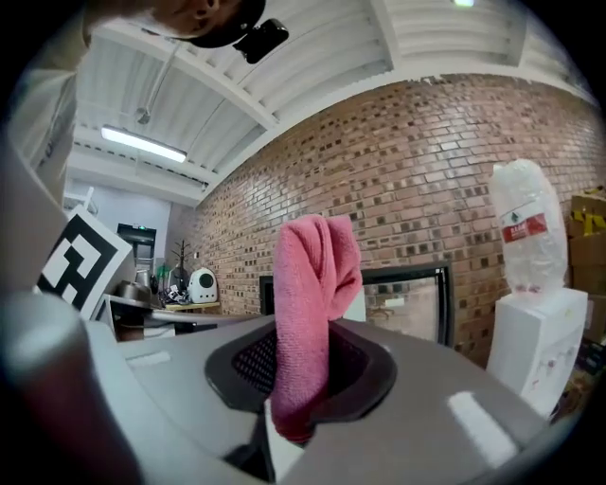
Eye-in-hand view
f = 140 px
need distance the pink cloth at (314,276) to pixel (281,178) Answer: 1.225 m
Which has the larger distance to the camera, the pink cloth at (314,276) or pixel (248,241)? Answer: pixel (248,241)
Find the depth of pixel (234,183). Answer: 1.621 m
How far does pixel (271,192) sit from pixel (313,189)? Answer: 0.435 m
